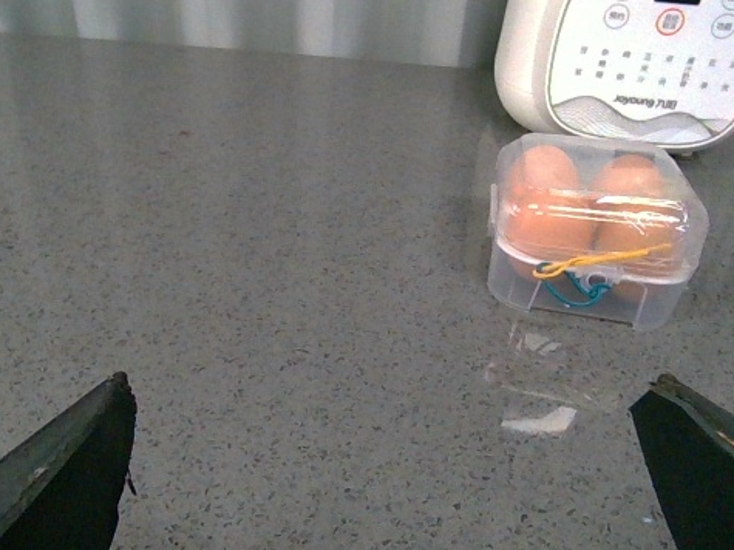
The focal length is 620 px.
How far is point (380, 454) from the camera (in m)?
0.240
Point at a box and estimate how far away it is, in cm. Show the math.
Pixel: (598, 230)
Edge pixels: (491, 210), (702, 247)
Size in pixels = √((702 − 491)² + (247 − 210)²) = 214 px
Physical size ≈ 10.3 cm
Distance = focal length × physical size ÷ size in pixels = 620 × 10.3 ÷ 214 = 29.8 cm
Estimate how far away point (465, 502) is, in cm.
22.4
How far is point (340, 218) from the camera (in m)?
0.403
